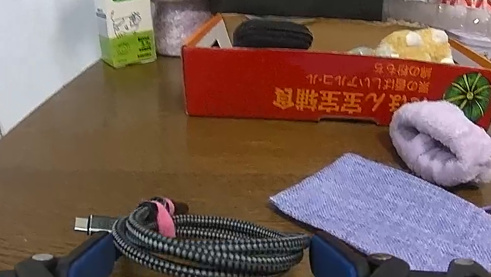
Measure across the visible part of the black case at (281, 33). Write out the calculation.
True span ≈ 7.1 cm
Edge pixels: (233, 32), (312, 34)
Apparent span = √((312 - 233)² + (34 - 32)²) = 79 px
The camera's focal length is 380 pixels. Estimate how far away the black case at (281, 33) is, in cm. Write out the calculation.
Depth = focal length × true span / apparent span = 380 × 7.1 / 79 = 34.2 cm
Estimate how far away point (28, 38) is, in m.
0.726
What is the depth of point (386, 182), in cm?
24.6
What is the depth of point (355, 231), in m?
0.206
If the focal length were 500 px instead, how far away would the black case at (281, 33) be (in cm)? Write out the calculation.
Depth = focal length × true span / apparent span = 500 × 7.1 / 79 = 44.9 cm
